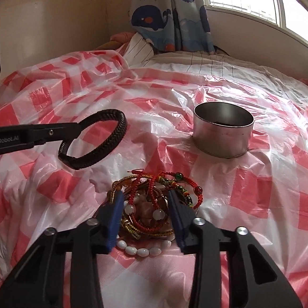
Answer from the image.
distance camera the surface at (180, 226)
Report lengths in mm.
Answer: 75 mm
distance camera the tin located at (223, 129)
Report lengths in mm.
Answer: 169 mm
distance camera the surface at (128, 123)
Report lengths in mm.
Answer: 225 mm
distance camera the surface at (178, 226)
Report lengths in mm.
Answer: 76 mm
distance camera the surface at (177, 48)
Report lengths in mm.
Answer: 759 mm
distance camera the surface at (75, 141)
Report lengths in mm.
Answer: 210 mm
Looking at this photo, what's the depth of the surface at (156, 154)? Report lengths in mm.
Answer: 192 mm
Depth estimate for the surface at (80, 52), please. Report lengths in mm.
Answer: 432 mm
